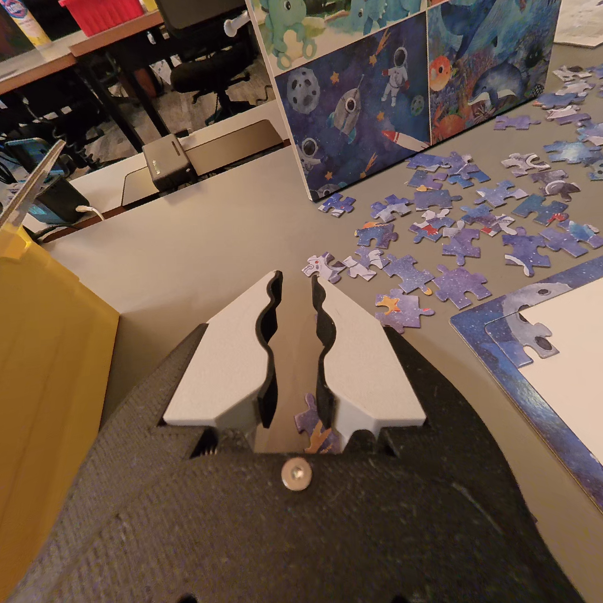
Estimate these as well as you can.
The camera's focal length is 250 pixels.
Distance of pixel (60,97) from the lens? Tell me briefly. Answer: The range from the camera to pixel (60,97) is 48.2 inches.
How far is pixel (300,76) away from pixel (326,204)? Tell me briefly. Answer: From pixel (300,76) to pixel (326,204) it is 4.3 inches.
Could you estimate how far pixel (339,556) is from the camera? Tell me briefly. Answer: Measured from the camera, pixel (339,556) is 1.6 inches away.
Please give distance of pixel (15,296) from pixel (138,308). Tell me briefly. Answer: Taking depth into account, pixel (15,296) and pixel (138,308) are 3.9 inches apart.
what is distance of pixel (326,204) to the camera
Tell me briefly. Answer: Relative to the camera, pixel (326,204) sits at a depth of 10.7 inches.
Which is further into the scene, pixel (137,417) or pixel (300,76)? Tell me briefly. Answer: Depth comparison of pixel (137,417) and pixel (300,76): the farther is pixel (300,76).
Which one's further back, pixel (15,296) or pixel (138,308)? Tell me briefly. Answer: Given pixel (15,296) and pixel (138,308), the farther one from the lens is pixel (138,308).
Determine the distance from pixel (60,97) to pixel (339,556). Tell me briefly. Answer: Measured in 3D, the distance from pixel (60,97) to pixel (339,556) is 77.1 inches.
